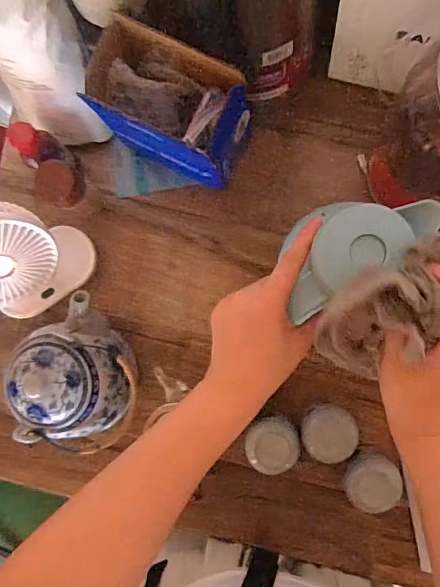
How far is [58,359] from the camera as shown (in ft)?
1.672

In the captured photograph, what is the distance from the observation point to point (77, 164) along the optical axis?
0.613 metres

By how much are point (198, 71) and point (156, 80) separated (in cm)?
4.7

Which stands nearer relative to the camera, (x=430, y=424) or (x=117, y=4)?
(x=430, y=424)

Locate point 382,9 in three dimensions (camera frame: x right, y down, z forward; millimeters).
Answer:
(162, -278, 475)

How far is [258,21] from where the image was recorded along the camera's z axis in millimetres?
480

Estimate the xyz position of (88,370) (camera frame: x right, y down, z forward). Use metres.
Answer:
(-0.143, 0.086, 0.518)

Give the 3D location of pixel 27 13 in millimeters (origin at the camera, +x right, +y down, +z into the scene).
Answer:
(-184, -268, 498)

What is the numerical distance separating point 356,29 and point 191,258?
1.027 feet

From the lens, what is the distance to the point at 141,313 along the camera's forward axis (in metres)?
0.606

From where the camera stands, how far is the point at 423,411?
1.112 ft

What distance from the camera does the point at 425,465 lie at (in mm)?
340

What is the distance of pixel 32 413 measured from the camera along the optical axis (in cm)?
51.8

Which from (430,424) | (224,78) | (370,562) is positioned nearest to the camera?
(430,424)

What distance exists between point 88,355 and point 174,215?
8.19 inches

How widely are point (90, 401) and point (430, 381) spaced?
360 millimetres

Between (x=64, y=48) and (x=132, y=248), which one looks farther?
(x=132, y=248)

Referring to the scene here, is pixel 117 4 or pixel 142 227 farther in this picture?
pixel 142 227

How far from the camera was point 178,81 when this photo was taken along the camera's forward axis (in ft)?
1.699

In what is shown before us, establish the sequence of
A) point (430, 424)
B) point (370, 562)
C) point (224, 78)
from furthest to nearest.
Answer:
1. point (370, 562)
2. point (224, 78)
3. point (430, 424)

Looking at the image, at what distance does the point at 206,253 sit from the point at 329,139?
217mm

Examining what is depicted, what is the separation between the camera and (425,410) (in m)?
0.338

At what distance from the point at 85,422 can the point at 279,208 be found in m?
0.358
